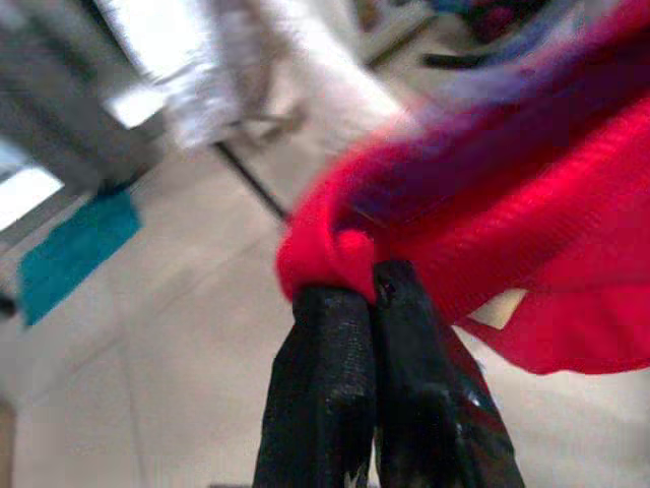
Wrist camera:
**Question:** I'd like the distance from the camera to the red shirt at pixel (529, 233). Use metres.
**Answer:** approximately 0.087 m

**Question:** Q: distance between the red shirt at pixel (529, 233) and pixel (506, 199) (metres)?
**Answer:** approximately 0.008 m

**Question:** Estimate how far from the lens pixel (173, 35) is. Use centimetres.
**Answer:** approximately 35.5 cm

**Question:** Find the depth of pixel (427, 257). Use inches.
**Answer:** approximately 3.5 in

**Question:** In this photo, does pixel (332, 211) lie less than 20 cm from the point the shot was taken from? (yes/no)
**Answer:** yes

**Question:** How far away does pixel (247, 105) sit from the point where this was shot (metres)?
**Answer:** approximately 0.479 m

